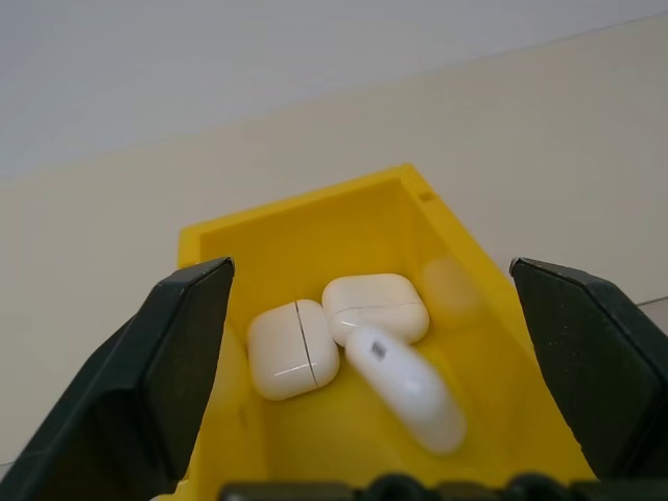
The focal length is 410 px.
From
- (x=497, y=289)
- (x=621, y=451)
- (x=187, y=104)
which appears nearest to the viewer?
(x=621, y=451)

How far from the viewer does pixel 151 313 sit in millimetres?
69

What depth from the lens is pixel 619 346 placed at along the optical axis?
0.07m

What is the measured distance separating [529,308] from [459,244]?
0.06 m

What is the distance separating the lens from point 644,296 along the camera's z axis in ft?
0.67

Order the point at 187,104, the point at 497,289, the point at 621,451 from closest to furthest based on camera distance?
the point at 621,451 < the point at 497,289 < the point at 187,104

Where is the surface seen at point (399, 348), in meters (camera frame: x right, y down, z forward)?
(0.027, 0.040, 0.172)

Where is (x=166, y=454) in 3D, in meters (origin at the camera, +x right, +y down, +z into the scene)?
(-0.027, 0.033, 0.066)

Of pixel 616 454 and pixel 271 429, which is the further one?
pixel 271 429

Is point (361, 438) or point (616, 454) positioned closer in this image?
point (616, 454)

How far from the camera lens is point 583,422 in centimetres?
7.4

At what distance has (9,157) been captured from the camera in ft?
1.49

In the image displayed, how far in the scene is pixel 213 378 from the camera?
0.277 ft

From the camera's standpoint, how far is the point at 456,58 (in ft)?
1.55

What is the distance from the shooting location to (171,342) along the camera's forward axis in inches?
2.58

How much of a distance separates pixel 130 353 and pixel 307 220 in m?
0.13

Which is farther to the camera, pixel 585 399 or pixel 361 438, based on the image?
pixel 361 438

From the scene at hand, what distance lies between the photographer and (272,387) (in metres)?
0.19

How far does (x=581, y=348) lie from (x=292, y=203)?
0.14 metres

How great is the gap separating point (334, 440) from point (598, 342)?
5.13 inches

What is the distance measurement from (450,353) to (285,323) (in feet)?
0.26

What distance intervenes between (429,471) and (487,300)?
0.07 meters

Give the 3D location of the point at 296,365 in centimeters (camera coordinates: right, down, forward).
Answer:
(-1.7, 5.2, 18.7)
